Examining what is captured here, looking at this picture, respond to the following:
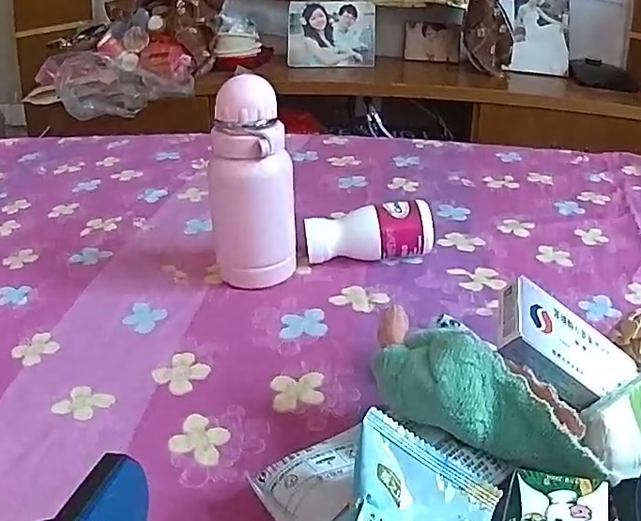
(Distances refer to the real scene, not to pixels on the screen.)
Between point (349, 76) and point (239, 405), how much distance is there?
4.281ft

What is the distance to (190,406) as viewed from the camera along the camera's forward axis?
35.4 cm

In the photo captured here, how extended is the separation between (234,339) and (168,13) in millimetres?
1380

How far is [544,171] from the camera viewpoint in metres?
0.734

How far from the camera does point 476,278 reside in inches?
19.07

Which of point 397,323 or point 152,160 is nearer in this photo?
point 397,323

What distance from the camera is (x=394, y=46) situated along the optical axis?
1.688 metres

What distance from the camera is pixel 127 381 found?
14.79 inches

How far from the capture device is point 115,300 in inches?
18.40

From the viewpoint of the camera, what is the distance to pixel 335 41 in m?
1.591

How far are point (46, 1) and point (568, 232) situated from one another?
188.8 cm

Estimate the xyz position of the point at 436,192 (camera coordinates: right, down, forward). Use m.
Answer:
(0.135, -0.080, 0.662)

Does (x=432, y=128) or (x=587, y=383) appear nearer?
(x=587, y=383)

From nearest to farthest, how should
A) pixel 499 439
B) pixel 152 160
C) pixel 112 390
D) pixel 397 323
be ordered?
pixel 499 439 < pixel 397 323 < pixel 112 390 < pixel 152 160

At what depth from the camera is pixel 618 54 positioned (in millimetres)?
1595

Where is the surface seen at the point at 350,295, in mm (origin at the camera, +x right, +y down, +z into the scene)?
(24, 28, 465)

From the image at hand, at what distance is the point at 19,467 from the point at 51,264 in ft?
0.878
